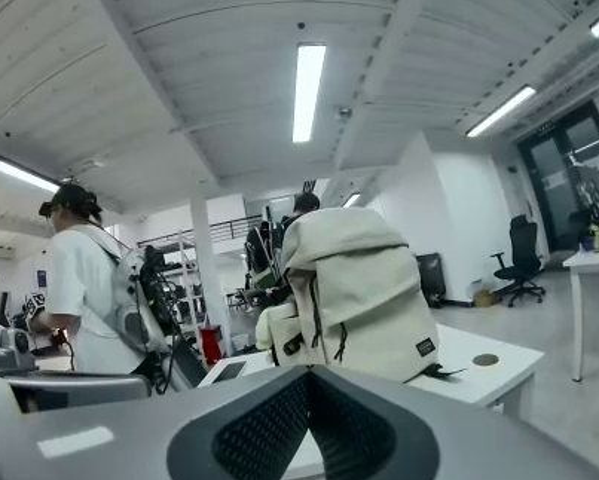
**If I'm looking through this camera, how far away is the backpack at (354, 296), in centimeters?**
42

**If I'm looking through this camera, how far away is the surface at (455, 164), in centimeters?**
301

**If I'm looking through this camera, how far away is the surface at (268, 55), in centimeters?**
168

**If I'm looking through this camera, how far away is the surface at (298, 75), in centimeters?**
150

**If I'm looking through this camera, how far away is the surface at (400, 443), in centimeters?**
4

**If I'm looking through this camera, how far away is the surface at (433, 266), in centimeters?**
312

